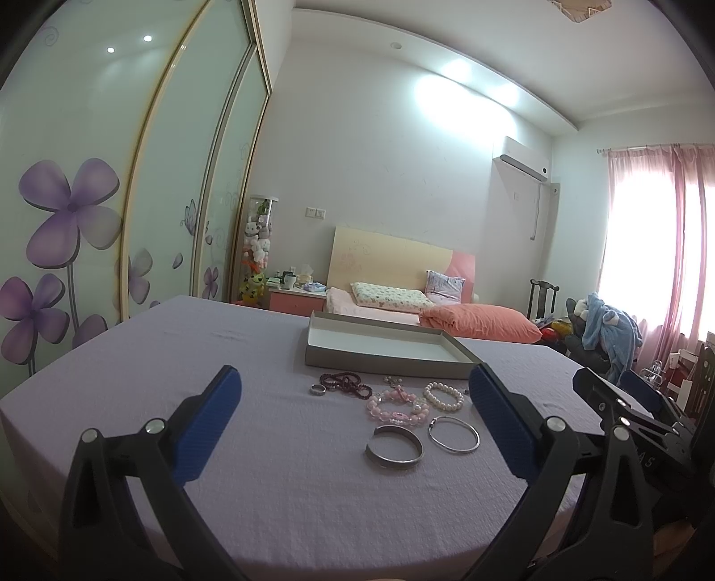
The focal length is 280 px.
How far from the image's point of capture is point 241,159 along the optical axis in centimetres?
193.5

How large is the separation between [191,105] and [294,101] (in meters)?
1.549

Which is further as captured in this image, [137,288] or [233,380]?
[137,288]

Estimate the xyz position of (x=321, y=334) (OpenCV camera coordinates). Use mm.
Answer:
(-74, 90, 574)

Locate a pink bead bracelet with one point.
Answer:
(396, 407)

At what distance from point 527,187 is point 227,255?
3370 mm

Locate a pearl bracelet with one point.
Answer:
[443,396]

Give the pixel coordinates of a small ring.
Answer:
(318,390)

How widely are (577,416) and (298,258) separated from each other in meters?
2.366

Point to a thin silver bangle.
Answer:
(454,435)

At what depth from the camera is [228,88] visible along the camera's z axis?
4.023ft

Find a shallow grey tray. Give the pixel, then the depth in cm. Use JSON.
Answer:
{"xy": [380, 359], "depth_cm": 43.3}

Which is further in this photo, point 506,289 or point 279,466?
point 506,289

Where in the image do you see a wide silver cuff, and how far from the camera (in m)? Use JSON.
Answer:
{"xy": [393, 449], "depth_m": 0.259}

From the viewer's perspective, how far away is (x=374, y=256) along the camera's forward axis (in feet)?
8.169

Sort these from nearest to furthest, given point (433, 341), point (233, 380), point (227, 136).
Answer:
point (233, 380), point (433, 341), point (227, 136)

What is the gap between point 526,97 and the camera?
2.091 meters

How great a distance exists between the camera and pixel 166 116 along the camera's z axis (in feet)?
2.447

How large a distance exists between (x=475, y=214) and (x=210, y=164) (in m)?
2.511

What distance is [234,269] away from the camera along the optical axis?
2293 mm

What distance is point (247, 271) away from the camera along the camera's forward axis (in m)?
2.206

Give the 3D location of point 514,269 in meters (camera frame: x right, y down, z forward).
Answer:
(1.880, -0.260, 2.869)

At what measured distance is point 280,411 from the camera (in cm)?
29.1
